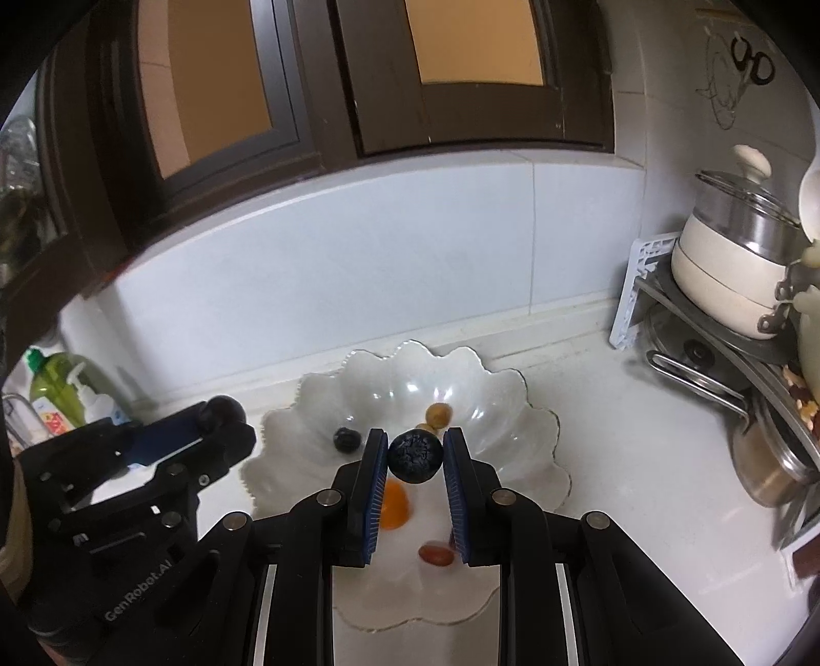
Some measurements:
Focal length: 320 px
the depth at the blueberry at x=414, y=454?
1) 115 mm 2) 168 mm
1
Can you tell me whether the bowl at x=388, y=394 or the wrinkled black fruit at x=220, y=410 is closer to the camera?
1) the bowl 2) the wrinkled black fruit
2
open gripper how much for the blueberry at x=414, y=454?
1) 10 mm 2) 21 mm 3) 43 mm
2
